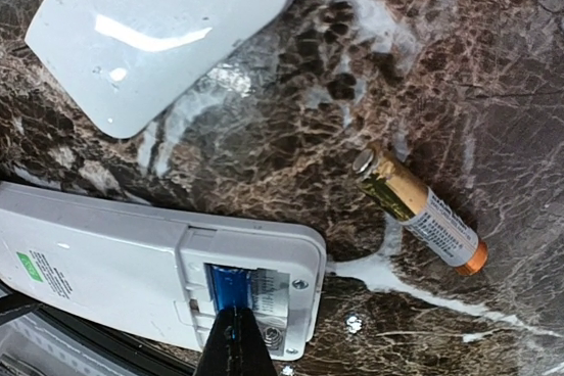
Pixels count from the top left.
From the wrist cam's viewpoint, getting the tool on the battery at (384, 179) means going up.
To center on the battery at (384, 179), the arm must translate right.
